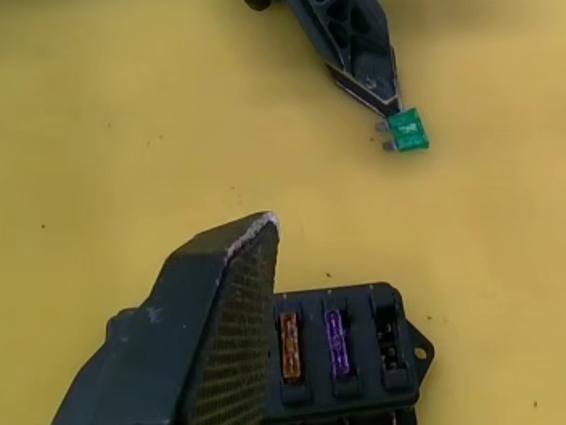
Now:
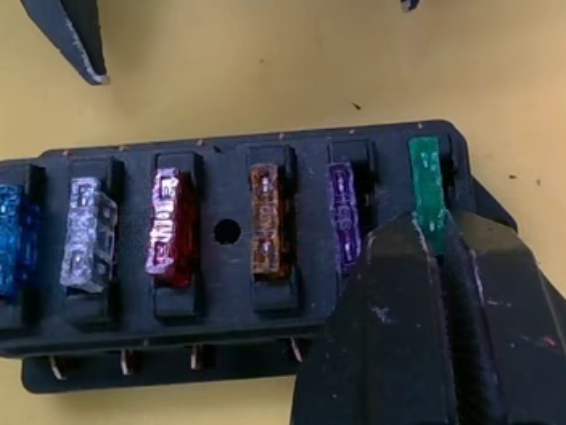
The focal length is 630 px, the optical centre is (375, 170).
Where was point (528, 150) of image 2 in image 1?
[434, 301]
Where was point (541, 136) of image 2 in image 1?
[442, 291]
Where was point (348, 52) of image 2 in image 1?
[315, 239]
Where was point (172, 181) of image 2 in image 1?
hidden
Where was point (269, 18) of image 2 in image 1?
hidden
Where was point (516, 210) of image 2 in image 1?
[430, 340]
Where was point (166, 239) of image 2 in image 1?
hidden
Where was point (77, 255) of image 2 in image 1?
hidden
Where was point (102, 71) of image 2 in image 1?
hidden
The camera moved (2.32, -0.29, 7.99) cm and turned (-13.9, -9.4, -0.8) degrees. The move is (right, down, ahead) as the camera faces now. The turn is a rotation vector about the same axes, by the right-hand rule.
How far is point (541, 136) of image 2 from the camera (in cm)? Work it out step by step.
Match in image 1: (442, 291)
Lens distortion: small
Corrected for the turn = (442, 291) rotated by (13.9, 9.4, 0.8) degrees = (547, 139)
Parallax in x = 547 - 541 = 6 px, too small to triangulate
Depth ≈ 14.7 cm
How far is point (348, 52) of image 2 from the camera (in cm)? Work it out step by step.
Match in image 1: (315, 239)
Lens distortion: small
Corrected for the turn = (315, 239) rotated by (13.9, 9.4, 0.8) degrees = (419, 85)
Parallax in x = 419 - 348 = 71 px
Pixels from centre = 419 - 375 = 44 px
Depth = (focal length × move right - pixels from centre × move ahead) / parallax = (630 × 2.32 - 44 × 7.99) / 71 = (1461.6 - 351.56) / 71 = 1110.04 / 71 = 15.6 cm
